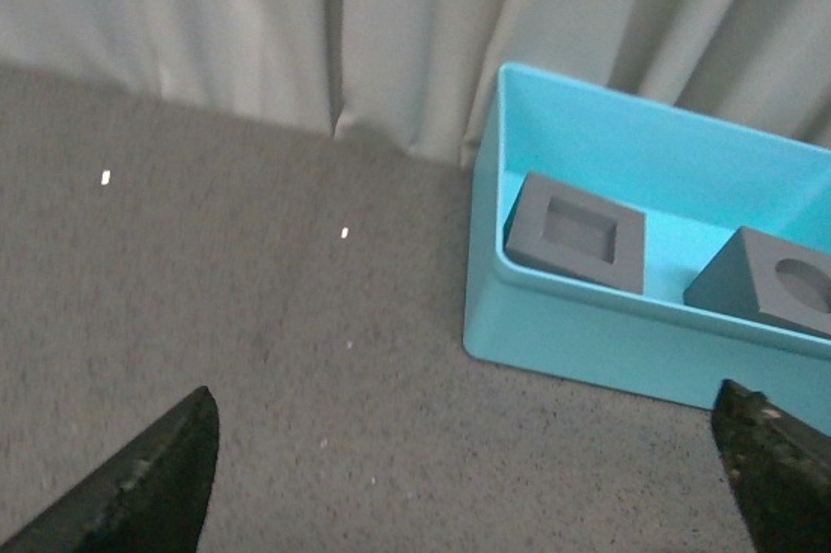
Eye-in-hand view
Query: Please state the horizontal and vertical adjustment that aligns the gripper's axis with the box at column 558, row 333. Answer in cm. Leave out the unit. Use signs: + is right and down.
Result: (+9, +14)
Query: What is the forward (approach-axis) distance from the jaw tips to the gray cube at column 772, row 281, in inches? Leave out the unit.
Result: 11
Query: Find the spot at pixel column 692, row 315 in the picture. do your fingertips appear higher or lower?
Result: Lower
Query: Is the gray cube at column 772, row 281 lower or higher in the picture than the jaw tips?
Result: Higher
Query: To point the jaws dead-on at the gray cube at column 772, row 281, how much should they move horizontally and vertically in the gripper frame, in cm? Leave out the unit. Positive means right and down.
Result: (+25, +13)
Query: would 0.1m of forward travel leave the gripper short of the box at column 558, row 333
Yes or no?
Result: Yes
